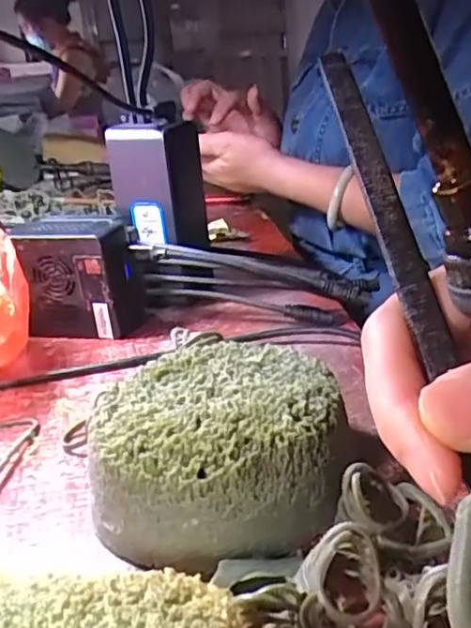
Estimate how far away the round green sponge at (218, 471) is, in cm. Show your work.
Opposite edges: (88, 457), (349, 457)
Real span ≈ 10.9 cm
Span in pixels = 349 - 88 = 261 px
Focal length ≈ 620 px
Depth = focal length × real span / span in pixels = 620 × 10.9 / 261 = 25.9 cm
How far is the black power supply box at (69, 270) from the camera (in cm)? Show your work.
Opposite edges: (10, 230), (141, 324)
Real span ≈ 11.2 cm
Span in pixels = √((141 - 10)² + (324 - 230)²) = 161 px
Depth = focal length × real span / span in pixels = 620 × 11.2 / 161 = 43.1 cm
